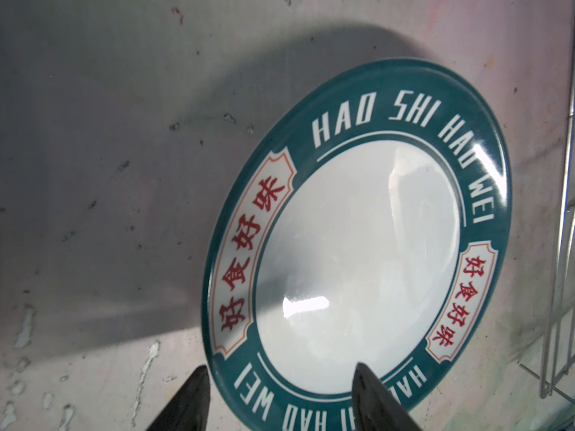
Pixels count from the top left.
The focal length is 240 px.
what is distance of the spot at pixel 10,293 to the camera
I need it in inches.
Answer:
3.1 in
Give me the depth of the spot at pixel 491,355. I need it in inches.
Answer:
9.1 in
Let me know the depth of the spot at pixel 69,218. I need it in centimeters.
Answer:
8.3 cm
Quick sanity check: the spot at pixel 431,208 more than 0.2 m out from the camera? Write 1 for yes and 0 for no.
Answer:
0
